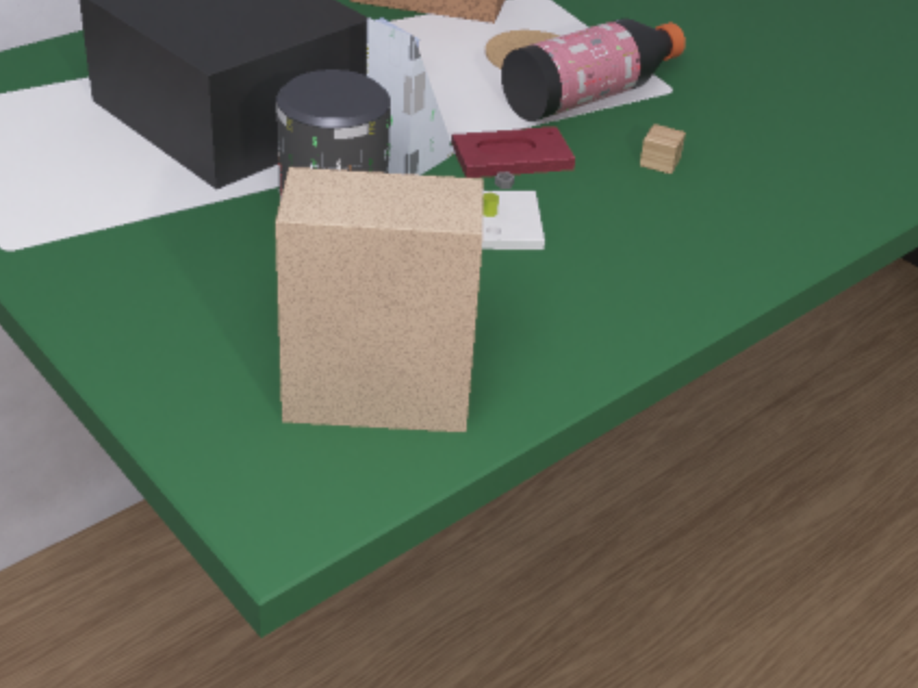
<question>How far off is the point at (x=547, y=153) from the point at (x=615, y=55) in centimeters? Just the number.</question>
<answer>11.8</answer>
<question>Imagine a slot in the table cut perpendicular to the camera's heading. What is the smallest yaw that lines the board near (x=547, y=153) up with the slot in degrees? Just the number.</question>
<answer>14</answer>
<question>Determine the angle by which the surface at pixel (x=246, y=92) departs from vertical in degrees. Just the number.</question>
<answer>0</answer>
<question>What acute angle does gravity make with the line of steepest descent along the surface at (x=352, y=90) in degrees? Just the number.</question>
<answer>90</answer>
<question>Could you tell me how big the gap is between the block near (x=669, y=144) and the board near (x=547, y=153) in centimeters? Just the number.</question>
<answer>5.3</answer>
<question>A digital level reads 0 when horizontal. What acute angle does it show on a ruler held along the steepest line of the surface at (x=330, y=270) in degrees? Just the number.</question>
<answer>90</answer>
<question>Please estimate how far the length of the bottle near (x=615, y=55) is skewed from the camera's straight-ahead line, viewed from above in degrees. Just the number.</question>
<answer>51</answer>
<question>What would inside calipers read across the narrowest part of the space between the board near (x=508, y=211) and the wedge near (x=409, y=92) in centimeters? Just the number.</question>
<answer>4.7</answer>
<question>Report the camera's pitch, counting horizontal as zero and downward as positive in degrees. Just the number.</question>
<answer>40</answer>
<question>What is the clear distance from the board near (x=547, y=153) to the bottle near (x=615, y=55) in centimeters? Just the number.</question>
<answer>1.1</answer>
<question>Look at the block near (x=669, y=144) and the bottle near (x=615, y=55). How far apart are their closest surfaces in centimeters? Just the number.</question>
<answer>6.4</answer>
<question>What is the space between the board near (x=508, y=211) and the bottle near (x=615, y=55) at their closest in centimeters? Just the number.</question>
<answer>10.0</answer>
